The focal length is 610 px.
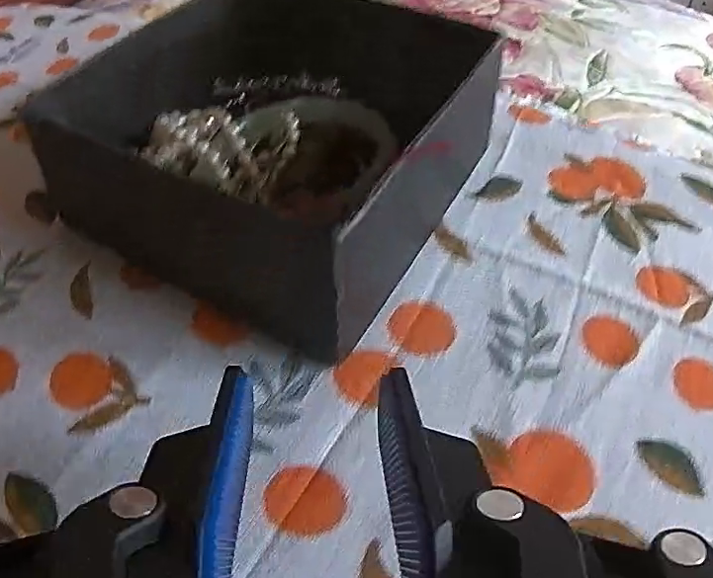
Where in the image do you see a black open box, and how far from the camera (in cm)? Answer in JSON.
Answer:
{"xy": [221, 244], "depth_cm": 16.1}

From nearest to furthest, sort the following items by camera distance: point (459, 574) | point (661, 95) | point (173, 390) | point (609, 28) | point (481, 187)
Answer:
point (459, 574) < point (173, 390) < point (481, 187) < point (661, 95) < point (609, 28)

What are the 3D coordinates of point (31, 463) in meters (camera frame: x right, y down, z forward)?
(-0.092, 0.052, 0.153)

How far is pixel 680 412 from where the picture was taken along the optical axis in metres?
0.17

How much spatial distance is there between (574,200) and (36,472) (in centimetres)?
21.3

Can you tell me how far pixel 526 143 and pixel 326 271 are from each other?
0.488 ft

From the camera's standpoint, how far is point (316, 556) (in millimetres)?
142

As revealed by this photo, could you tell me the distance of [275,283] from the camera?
0.16 metres

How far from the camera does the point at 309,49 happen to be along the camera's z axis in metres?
0.25

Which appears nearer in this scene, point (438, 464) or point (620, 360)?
point (438, 464)

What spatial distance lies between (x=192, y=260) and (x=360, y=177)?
61 millimetres

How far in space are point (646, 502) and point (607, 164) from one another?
151 millimetres

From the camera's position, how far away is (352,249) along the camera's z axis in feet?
0.48

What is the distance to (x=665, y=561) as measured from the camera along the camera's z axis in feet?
0.22

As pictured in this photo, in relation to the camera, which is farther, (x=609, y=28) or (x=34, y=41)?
(x=609, y=28)

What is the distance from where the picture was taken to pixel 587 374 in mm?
179

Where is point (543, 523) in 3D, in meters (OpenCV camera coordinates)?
(0.025, 0.032, 0.075)

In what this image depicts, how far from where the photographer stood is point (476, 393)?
17.5 cm

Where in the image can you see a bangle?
[375,133]
